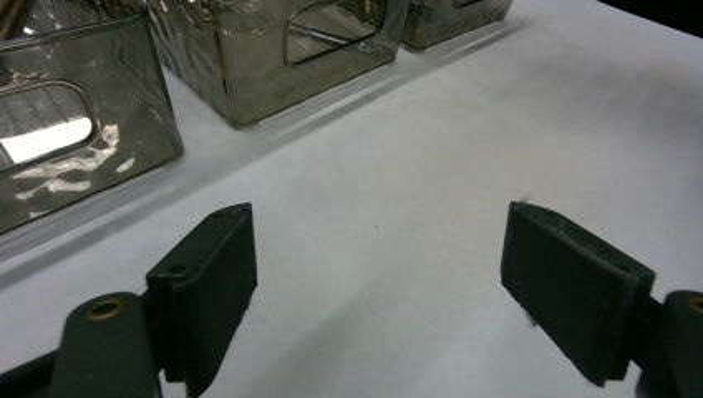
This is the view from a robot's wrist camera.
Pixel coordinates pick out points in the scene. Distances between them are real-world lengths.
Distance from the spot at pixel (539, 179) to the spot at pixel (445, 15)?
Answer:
about 160 millimeters
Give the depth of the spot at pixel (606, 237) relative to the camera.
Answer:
about 198 millimeters
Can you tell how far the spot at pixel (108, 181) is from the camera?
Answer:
about 170 millimeters
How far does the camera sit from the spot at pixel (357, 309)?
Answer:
about 155 millimeters
